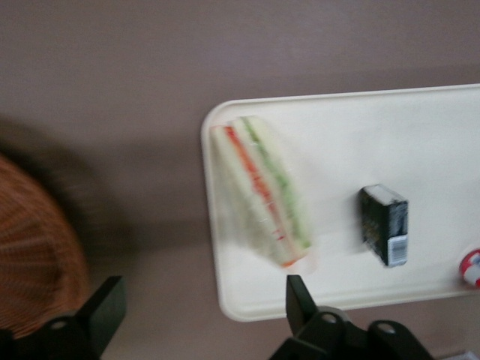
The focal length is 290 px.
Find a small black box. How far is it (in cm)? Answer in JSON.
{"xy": [385, 225], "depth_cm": 29.5}
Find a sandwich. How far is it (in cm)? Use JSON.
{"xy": [262, 191], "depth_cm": 25.2}
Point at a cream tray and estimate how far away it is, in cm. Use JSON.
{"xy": [352, 142], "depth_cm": 31.4}
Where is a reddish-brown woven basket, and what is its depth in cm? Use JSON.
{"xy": [30, 248], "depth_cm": 30.4}
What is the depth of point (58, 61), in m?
0.266
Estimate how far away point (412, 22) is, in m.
0.283
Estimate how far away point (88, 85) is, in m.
0.275
